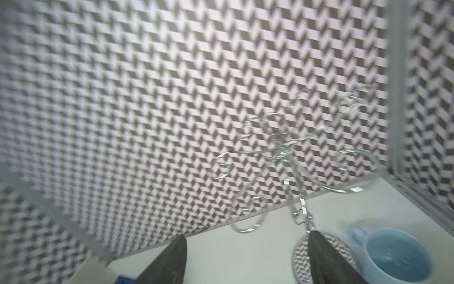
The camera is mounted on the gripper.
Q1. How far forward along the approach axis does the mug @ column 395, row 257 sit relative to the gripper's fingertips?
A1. 12.5 centimetres

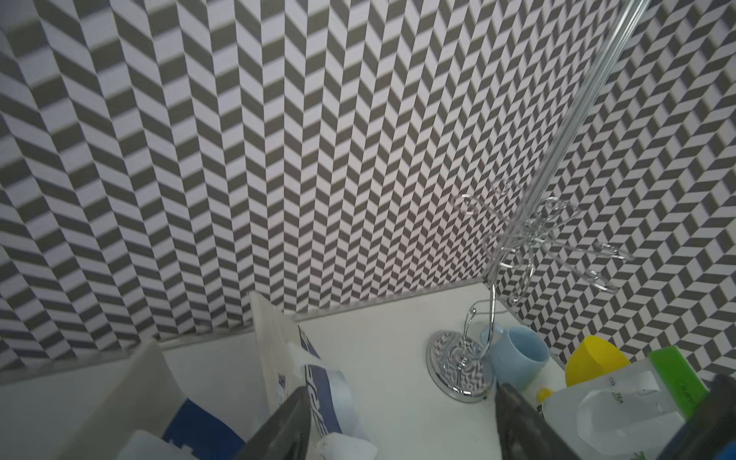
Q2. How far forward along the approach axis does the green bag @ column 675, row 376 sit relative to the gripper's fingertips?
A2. 15.1 centimetres

